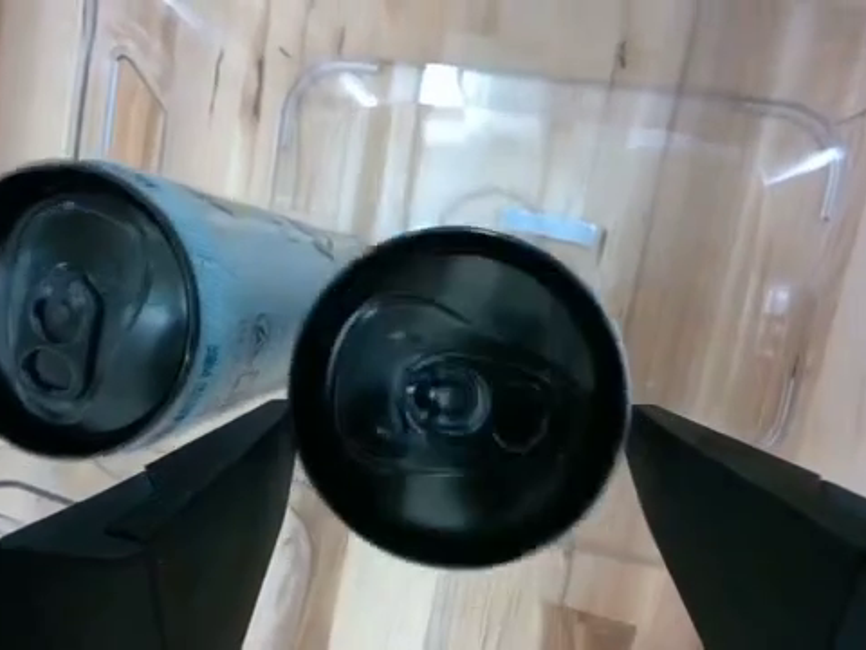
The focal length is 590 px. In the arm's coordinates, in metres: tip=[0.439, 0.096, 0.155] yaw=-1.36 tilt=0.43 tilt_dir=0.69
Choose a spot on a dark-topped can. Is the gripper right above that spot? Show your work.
Dark-topped can: at (459, 401)
Going straight down, the gripper lands at: (465, 432)
Error right in the picture ≈ 0.000 m
Error up in the picture ≈ 0.006 m
Picture right, in the arm's axes = (cos(yaw), sin(yaw)) = (cos(-1.36), sin(-1.36)) = (0.209, -0.978)
Picture up, in the arm's axes = (-sin(yaw), cos(yaw)) = (0.978, 0.209)
Move = error right · picture right + error up · picture up = 0.000 · (0.209, -0.978) + 0.006 · (0.978, 0.209) = (0.006, 0.001) m
Target = tip + move = (0.439, 0.096) + (0.006, 0.001) = (0.445, 0.097) m
Distance to move = √(0.006² + 0.001²) = 0.006 m
Lined up (within 0.02 m)? 0.006 < 0.02, so yes
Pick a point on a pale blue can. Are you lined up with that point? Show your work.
Pale blue can: at (100, 309)
Going straight down, the gripper lands at: (465, 432)
Error right in the picture ≈ -0.062 m
Error up in the picture ≈ 0.024 m
Picture right, in the arm's axes = (cos(yaw), sin(yaw)) = (cos(-1.36), sin(-1.36)) = (0.209, -0.978)
Picture up, in the arm's axes = (-sin(yaw), cos(yaw)) = (0.978, 0.209)
Move = error right · picture right + error up · picture up = -0.062 · (0.209, -0.978) + 0.024 · (0.978, 0.209) = (0.011, 0.066) m
Target = tip + move = (0.439, 0.096) + (0.011, 0.066) = (0.450, 0.162) m
Distance to move = √(0.011² + 0.066²) = 0.067 m
Lined up (within 0.02 m)? 0.067 ≥ 0.02, so no
